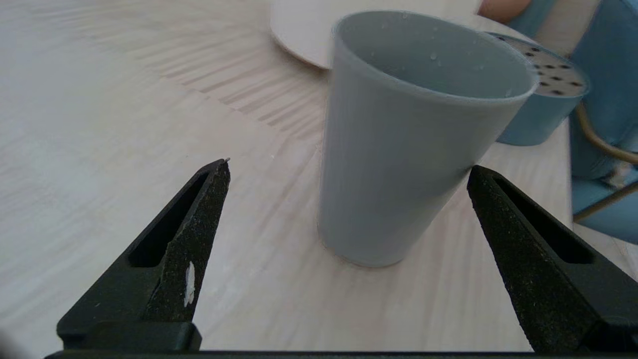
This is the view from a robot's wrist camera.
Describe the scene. A plain tapered cup stands on a pale, wood-like surface between two dark gripper fingers. Behind it are part of a white rounded object and a blue-grey container with holes in its top. Blue material and a cord are at the right edge.
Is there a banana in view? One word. No
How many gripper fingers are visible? There are two gripper fingers visible.
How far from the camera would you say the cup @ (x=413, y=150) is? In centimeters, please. 11.6 centimeters
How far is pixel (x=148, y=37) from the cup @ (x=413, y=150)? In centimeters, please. 37.0 centimeters
